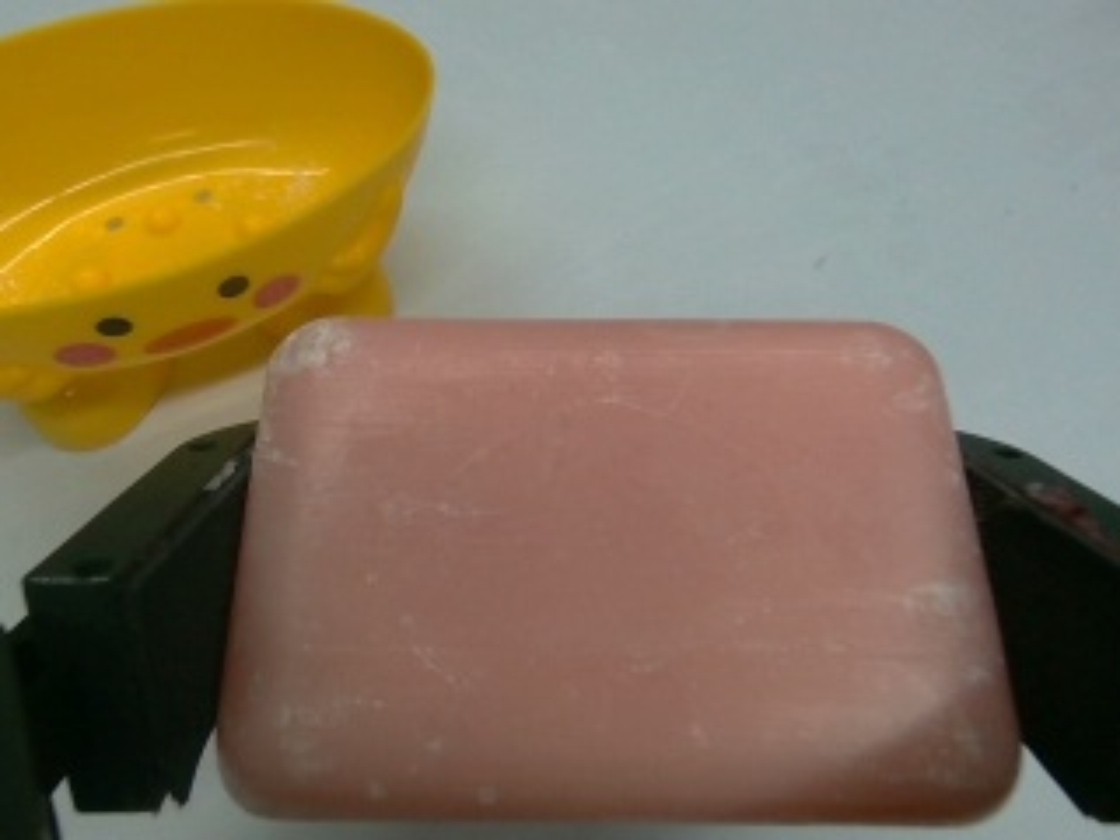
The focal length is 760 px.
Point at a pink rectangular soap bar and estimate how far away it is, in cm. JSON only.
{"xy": [614, 603], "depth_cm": 7.2}
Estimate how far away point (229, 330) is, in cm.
14.8
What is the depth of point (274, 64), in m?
0.170
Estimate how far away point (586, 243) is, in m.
0.206
